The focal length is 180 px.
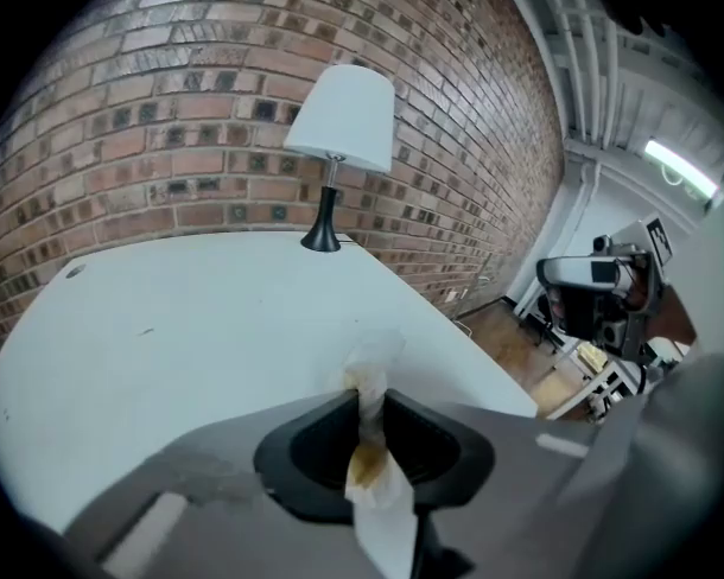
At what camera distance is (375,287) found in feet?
1.04

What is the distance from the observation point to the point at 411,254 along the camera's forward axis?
0.78m

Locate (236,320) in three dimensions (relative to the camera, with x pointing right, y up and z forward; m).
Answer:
(-0.144, -0.035, 0.181)

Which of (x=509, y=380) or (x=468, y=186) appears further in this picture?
(x=468, y=186)

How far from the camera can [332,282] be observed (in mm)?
296

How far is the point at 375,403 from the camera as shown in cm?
9.5

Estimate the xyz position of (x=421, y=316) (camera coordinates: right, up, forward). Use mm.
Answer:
(96, -42, 276)

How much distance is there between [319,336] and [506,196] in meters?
1.42

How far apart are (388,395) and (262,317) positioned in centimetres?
17.1

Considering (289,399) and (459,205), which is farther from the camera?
(459,205)

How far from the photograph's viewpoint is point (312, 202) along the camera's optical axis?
1.508ft

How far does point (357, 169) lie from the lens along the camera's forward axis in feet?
1.52

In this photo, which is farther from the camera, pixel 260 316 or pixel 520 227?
pixel 520 227

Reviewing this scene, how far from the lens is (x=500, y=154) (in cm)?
69.2

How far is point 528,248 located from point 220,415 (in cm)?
317.3

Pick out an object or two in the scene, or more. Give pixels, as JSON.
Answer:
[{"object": "white tissue", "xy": [374, 489]}, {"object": "white-shaded lamp", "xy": [341, 123]}]

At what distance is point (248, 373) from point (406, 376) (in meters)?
0.15

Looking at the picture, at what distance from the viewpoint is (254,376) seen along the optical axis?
0.14 metres
